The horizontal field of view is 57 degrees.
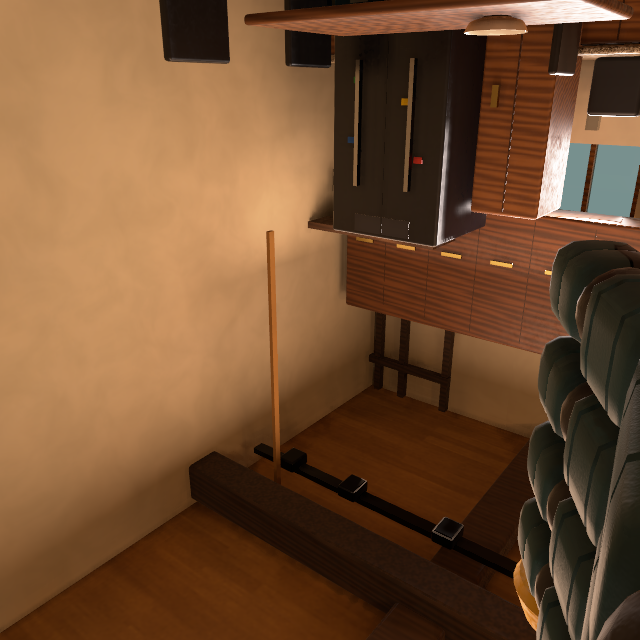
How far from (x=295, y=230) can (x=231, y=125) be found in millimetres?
1150

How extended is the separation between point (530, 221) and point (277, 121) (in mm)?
2111

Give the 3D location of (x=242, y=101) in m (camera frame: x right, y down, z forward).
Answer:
(-0.572, -1.612, 4.376)

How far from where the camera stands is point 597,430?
125mm

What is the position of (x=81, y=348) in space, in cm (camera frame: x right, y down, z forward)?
(-151.8, 18.1, 377.6)

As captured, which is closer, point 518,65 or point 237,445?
point 518,65

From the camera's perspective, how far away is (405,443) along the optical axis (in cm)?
579.0

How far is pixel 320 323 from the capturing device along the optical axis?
5.820 metres

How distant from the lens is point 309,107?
4.976 metres

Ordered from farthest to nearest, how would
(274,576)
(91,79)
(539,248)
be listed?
(539,248), (274,576), (91,79)

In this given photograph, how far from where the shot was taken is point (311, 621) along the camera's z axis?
12.657ft

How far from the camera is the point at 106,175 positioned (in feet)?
11.946

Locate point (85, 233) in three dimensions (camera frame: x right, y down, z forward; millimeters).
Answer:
(-1430, -528, 3618)

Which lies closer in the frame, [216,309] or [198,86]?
[198,86]

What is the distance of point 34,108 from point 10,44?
32.0 centimetres

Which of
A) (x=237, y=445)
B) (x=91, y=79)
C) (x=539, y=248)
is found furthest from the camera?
(x=237, y=445)

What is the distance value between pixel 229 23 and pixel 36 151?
1.694 m

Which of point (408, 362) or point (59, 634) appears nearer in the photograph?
point (59, 634)

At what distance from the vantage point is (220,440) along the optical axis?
5.037 m

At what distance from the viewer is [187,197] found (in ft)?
13.692

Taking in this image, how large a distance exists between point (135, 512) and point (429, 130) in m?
3.428

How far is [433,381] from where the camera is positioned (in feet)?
19.983

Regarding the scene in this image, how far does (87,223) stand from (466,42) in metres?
2.557
